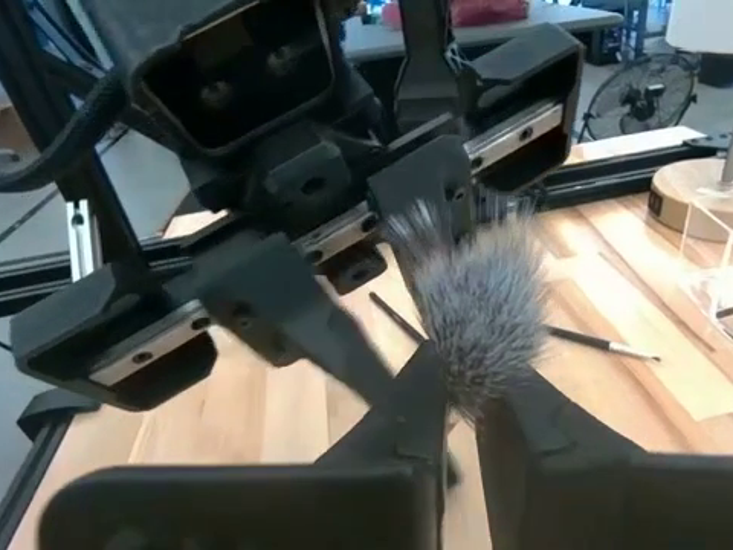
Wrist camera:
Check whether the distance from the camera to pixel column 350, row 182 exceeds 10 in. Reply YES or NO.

NO.

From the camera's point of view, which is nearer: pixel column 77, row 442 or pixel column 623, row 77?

It's pixel column 77, row 442.

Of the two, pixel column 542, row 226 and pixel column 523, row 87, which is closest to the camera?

Pixel column 523, row 87 is in front.

